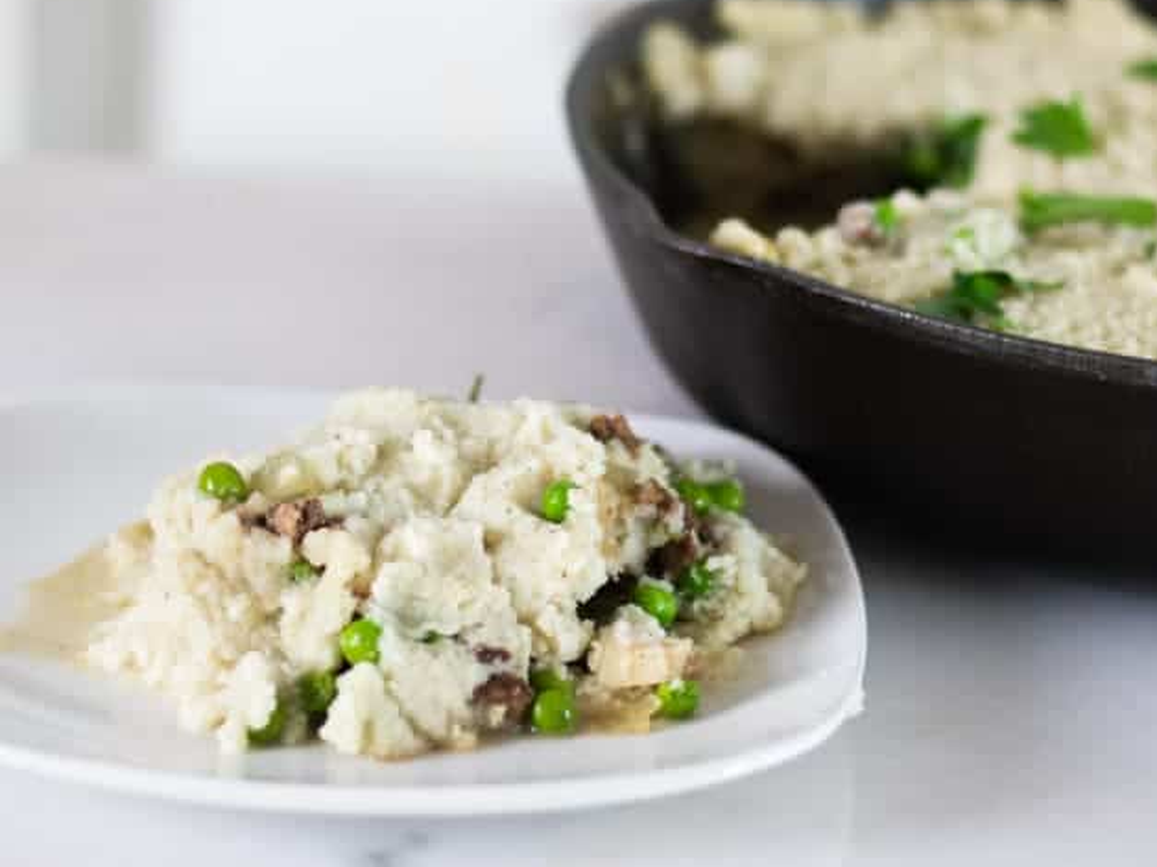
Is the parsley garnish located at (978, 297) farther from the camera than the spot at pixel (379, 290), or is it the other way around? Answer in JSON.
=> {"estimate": "spot at pixel (379, 290)"}
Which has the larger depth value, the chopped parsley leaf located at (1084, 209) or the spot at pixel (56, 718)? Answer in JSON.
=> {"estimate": "chopped parsley leaf located at (1084, 209)"}
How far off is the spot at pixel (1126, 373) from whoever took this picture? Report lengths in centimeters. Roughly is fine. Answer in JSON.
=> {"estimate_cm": 62}
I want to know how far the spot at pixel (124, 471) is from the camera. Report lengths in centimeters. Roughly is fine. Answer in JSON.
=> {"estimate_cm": 68}
